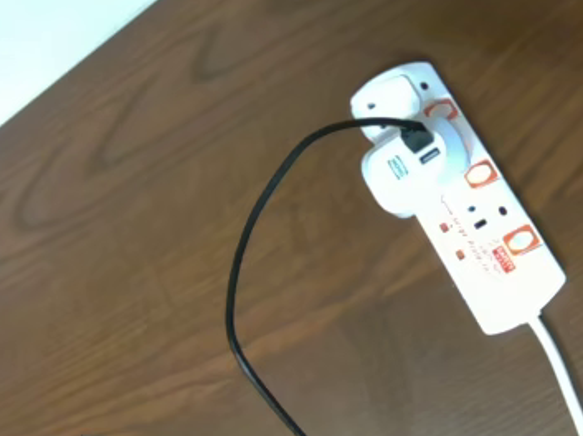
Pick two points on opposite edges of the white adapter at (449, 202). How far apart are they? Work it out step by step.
Physical size: about 20.4 cm
Endpoints: (372, 81), (526, 322)
Size in pixels = sqrt((526 - 372)^2 + (322 - 81)^2) = 286 px
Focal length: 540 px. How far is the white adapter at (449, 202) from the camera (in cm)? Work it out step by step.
Depth = focal length * physical size / size in pixels = 540 * 20.4 / 286 = 38.5 cm
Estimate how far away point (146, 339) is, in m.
0.471
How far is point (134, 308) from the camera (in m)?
0.477
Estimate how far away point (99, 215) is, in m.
0.496
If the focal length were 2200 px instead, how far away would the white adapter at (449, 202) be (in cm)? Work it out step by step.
Depth = focal length * physical size / size in pixels = 2200 * 20.4 / 286 = 156.9 cm
